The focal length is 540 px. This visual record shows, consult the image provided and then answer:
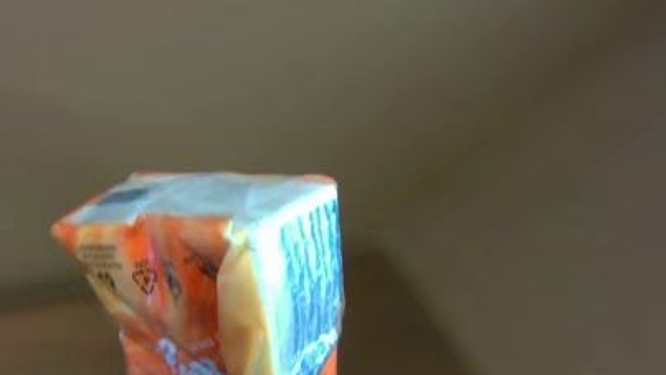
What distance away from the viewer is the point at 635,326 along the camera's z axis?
524 mm

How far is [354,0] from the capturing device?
0.881ft

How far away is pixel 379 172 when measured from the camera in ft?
1.57

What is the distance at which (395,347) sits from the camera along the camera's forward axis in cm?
55.5

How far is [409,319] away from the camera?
61.8cm

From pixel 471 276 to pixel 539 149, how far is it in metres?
0.15

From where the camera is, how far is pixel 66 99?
0.684 feet

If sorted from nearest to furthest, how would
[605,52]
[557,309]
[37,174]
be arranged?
[37,174] < [605,52] < [557,309]

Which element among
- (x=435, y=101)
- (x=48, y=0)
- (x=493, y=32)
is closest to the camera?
(x=48, y=0)

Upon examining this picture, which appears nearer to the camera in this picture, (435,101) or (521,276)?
(435,101)

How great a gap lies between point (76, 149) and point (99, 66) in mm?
48

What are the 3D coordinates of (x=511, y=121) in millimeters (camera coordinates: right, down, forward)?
(178, -66, 567)

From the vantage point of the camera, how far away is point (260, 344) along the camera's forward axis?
0.236ft

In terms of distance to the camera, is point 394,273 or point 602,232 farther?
point 394,273

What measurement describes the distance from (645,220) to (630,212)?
13 millimetres

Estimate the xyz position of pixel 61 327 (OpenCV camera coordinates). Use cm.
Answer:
(-16.3, 8.4, 30.2)

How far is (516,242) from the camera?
58.1 cm

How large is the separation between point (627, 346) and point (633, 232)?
10.9 cm

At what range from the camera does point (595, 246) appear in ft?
1.76

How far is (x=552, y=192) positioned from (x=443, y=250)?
134 mm

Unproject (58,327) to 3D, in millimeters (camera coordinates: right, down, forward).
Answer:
(-164, 84, 301)

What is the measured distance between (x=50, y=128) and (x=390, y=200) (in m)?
0.39

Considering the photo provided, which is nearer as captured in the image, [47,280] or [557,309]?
[47,280]
